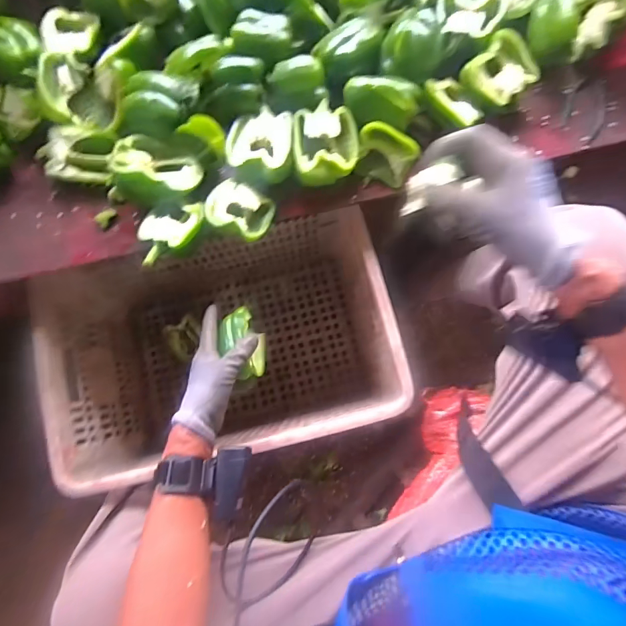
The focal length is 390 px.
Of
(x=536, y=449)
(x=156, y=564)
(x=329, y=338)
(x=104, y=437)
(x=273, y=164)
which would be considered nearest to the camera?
(x=156, y=564)

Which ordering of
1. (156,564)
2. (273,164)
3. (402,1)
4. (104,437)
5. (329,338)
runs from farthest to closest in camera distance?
(329,338) > (104,437) > (402,1) > (273,164) > (156,564)

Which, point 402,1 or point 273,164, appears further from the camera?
point 402,1

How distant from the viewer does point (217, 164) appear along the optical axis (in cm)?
54.9

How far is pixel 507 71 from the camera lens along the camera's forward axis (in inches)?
22.51

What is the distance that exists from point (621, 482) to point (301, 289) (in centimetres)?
66.1

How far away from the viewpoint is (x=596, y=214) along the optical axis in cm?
46.1

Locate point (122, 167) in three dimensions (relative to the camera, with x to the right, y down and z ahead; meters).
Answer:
(-0.251, -0.191, 0.516)

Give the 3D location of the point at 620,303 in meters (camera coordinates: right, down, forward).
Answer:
(0.233, -0.007, 0.302)

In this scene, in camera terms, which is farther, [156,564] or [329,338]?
[329,338]

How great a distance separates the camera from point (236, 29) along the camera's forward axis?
556 mm

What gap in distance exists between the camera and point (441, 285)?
0.77 m

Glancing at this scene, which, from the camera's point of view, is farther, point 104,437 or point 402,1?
point 104,437

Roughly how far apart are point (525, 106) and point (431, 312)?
1.459ft

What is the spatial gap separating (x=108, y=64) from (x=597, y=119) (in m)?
0.72

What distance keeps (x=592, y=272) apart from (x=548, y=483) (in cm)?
23.4

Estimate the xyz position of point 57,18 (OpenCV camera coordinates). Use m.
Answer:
(-0.415, -0.476, 0.634)

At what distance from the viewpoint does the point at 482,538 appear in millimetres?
371

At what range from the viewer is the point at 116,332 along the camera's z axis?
0.92 metres

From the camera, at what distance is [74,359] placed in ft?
2.36

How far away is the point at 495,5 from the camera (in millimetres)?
580

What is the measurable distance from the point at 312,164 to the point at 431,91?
7.57 inches

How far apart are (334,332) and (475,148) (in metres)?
0.62
